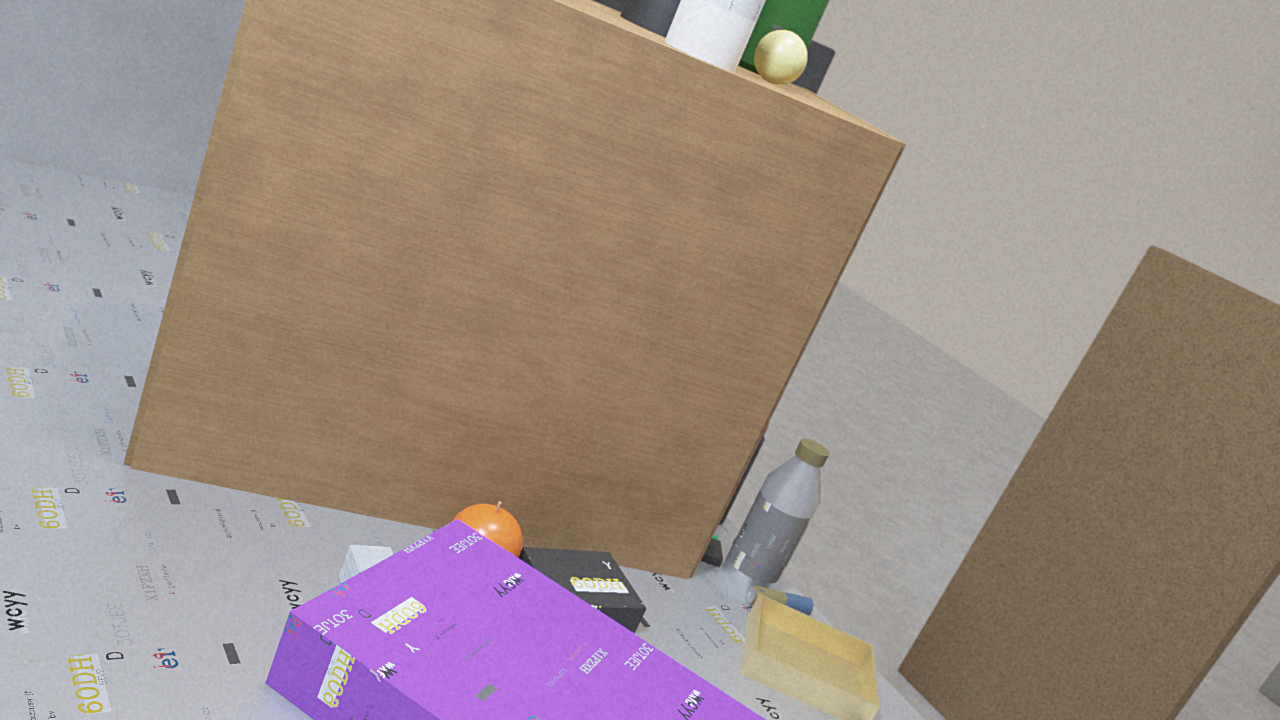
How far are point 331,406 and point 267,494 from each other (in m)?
0.094

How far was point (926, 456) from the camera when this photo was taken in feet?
13.454

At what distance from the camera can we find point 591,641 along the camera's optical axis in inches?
29.26

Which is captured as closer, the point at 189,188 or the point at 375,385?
the point at 375,385

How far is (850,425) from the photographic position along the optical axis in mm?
4075

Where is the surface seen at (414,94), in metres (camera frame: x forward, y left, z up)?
(0.743, 0.159, 0.187)

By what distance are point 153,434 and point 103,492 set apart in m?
0.056

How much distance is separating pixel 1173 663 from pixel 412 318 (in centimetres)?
183.6

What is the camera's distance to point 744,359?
905mm

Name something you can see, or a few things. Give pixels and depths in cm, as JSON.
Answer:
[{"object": "tray", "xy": [812, 656], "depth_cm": 95.4}, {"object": "battery", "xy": [781, 598], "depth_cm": 100.0}]

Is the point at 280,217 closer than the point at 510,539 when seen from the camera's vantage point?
Yes

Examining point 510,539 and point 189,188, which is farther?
point 189,188

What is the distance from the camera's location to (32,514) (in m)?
0.724

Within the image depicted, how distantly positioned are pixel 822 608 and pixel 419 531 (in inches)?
76.57

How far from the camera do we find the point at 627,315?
2.820 feet

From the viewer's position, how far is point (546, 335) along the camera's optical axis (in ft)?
2.787

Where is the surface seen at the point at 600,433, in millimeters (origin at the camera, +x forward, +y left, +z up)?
(902, 34, -63)

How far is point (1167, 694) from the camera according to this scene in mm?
2049
